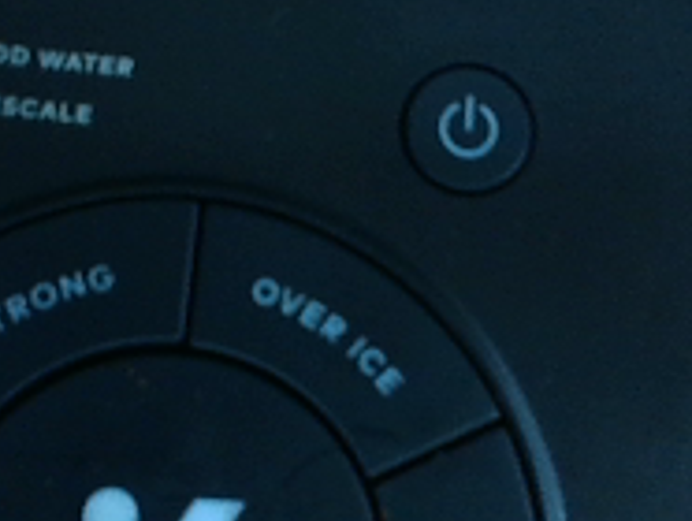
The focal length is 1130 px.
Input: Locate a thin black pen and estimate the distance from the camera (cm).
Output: Not in frame.
Input: What distance separates point (548, 206) from the camera? Measure in cm.
Output: 10.4
